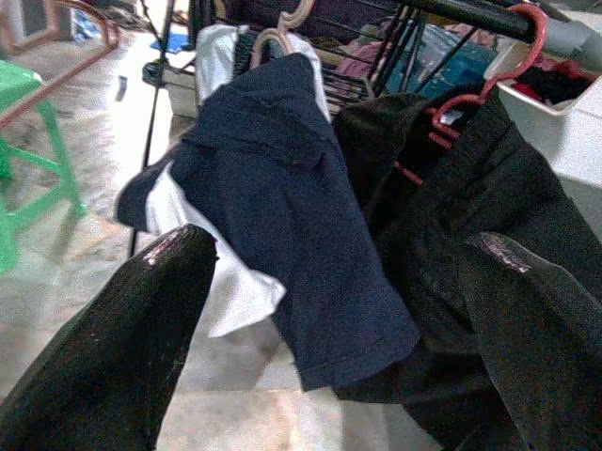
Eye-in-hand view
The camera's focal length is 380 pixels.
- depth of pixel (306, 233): 318 millimeters
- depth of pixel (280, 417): 791 millimeters
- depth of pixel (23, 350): 775 millimeters
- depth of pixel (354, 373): 324 millimeters
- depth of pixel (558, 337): 66 millimeters
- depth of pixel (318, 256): 318 millimeters
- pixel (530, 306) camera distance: 73 millimeters
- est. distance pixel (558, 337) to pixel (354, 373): 279 millimeters
